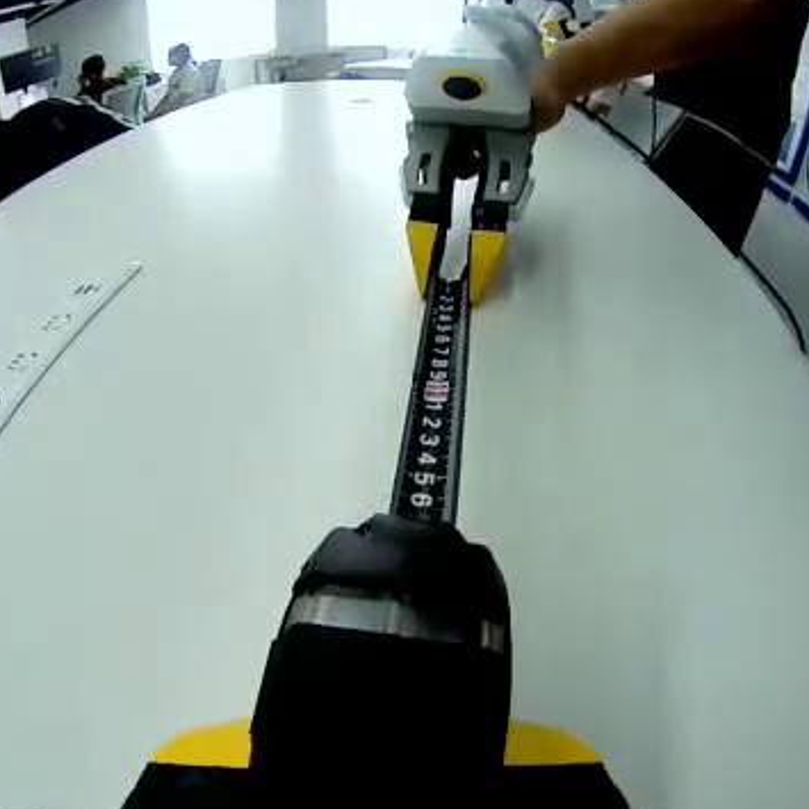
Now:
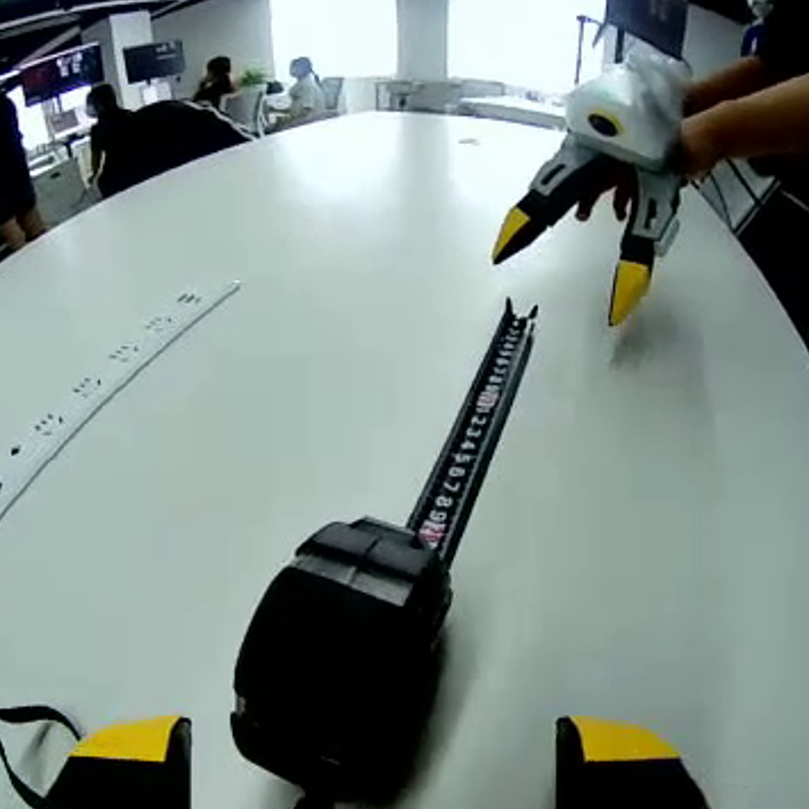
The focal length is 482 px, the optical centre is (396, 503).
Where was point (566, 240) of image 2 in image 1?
hidden
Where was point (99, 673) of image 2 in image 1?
[64, 759]
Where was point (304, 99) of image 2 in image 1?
[182, 86]
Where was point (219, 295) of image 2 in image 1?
[119, 280]
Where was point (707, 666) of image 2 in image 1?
[736, 607]
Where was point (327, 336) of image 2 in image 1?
[247, 306]
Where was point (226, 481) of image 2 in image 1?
[162, 492]
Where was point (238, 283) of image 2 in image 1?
[138, 265]
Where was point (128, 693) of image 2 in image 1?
[106, 779]
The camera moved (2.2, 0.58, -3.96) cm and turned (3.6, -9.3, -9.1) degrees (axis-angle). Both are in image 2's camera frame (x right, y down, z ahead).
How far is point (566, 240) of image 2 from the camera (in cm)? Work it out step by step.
Same point in image 1: hidden, so can't triangulate
Estimated depth ≈ 48.1 cm
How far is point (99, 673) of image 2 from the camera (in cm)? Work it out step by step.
Same point in image 1: (64, 759)
Lens distortion: too large to triangulate
Estimated depth ≈ 17.7 cm
